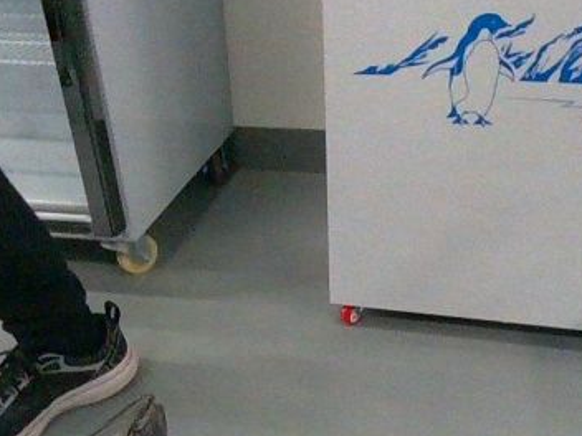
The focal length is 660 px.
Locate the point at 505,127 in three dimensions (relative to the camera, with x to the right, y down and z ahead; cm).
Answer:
(26.4, -11.1, 80.6)

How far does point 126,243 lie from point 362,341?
40.3cm

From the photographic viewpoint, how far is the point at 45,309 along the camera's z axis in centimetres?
87.1

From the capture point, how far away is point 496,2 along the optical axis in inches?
29.28

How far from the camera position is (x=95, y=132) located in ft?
3.14

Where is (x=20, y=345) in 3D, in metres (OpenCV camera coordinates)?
(-0.357, 0.172, 0.906)

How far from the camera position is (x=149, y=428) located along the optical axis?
0.10 m

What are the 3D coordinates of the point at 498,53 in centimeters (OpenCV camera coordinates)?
(24.2, -19.1, 76.8)

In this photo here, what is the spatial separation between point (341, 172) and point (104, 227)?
1.193ft

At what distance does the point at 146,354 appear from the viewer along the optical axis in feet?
3.16

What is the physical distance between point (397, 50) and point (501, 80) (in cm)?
12.9

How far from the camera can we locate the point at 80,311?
0.91 meters

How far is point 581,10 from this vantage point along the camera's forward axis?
722mm

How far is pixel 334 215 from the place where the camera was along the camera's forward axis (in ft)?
3.04

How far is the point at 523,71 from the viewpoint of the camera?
0.77m
